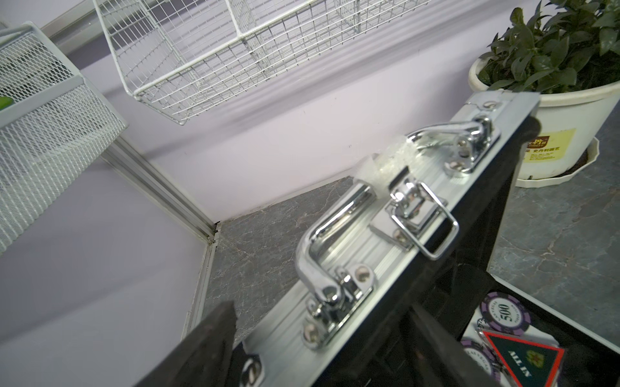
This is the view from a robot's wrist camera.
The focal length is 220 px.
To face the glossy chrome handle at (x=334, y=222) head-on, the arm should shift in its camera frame up.
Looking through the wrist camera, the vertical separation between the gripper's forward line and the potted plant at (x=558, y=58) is 4 in up.
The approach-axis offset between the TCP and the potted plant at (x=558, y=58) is 8 in.
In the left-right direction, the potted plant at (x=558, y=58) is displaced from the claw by 10 in to the right.
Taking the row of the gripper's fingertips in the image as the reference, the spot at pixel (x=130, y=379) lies below it.
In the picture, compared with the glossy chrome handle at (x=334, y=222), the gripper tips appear lower.
